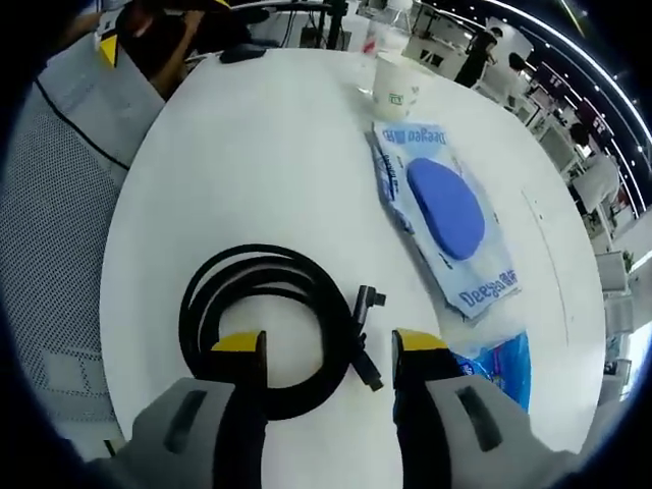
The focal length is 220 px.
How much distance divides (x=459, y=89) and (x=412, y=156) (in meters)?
0.527

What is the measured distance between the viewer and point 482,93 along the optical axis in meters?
1.669

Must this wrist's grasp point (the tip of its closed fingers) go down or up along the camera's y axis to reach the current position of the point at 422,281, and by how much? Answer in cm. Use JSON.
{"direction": "up", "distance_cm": 2.3}

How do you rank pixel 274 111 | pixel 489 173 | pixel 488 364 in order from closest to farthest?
pixel 488 364 < pixel 274 111 < pixel 489 173

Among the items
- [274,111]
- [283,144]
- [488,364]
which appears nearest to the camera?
[488,364]

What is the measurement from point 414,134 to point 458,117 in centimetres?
22.2

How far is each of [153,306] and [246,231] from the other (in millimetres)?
94

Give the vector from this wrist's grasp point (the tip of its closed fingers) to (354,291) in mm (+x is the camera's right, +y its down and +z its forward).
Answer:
(6, -20, 17)

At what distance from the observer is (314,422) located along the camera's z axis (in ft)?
0.330

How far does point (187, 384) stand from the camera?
0.054 meters

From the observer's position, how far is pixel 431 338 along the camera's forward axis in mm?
88

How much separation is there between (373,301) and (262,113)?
235mm

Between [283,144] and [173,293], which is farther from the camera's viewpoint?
[283,144]

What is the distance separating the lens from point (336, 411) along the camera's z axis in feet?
0.349

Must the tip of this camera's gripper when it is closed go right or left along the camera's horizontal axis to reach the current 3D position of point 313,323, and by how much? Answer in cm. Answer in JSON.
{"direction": "left", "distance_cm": 2.2}

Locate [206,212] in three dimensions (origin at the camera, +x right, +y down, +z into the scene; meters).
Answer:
(-0.098, -0.022, 0.152)

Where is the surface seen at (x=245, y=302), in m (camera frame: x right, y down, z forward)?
(-0.055, 0.040, 0.129)

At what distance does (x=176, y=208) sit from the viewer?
14.9cm

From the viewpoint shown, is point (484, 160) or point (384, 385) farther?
point (484, 160)

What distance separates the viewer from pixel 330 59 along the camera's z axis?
34.0 centimetres

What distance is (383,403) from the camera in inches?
4.39

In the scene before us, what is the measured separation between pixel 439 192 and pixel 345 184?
92 millimetres

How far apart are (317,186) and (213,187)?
0.298ft

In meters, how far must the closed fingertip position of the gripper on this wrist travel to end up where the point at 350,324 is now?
0.009

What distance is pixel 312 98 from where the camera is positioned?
0.808ft

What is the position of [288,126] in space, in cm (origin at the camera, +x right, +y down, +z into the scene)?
(-4.4, -12.4, 21.0)
